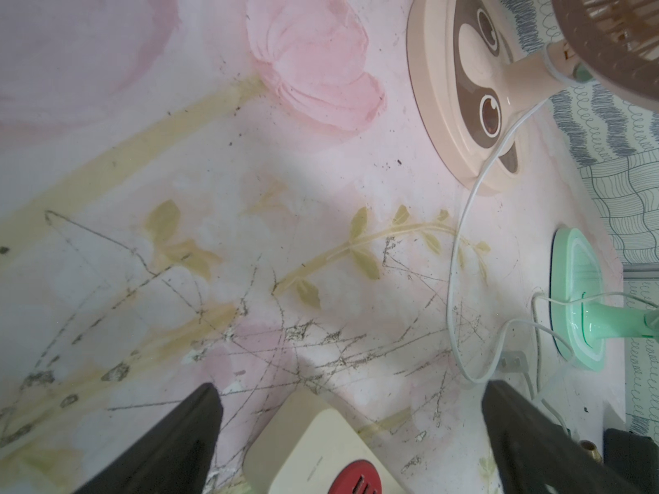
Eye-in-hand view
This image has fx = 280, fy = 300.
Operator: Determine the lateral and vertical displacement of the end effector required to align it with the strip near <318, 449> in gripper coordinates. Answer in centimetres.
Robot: left by 1.6 centimetres, down by 5.2 centimetres
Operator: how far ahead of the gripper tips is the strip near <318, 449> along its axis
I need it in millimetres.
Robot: 12 millimetres
